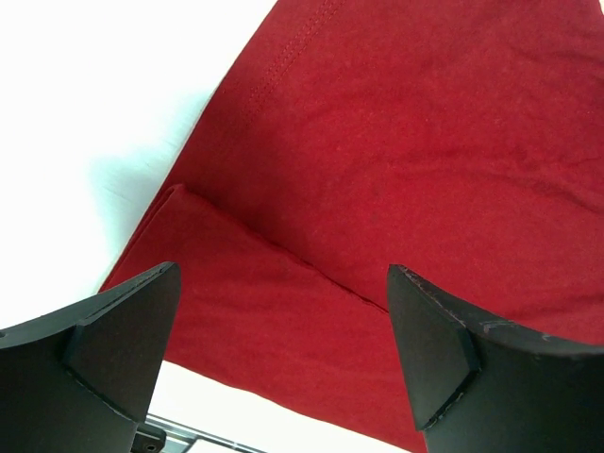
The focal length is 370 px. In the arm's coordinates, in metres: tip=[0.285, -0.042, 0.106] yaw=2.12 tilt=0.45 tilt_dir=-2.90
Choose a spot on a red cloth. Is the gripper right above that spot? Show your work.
Red cloth: pixel (425, 136)
Spot straight below the gripper: (265, 190)
Gap right in the picture ≈ 0.099 m
Gap up in the picture ≈ 0.032 m
Picture right, in the arm's axes = (cos(yaw), sin(yaw)) = (cos(2.12), sin(2.12)) = (-0.522, 0.853)
Picture up, in the arm's axes = (-sin(yaw), cos(yaw)) = (-0.853, -0.522)
Move = gap right * picture right + gap up * picture up = 0.099 * (-0.522, 0.853) + 0.032 * (-0.853, -0.522) = (-0.079, 0.068) m
Target = tip + move = (0.285, -0.042) + (-0.079, 0.068) = (0.206, 0.026) m
Distance to move = sqrt((-0.079)^2 + 0.068^2) = 0.104 m
Lined up (within 0.02 m)? 0.104 >= 0.02, so no
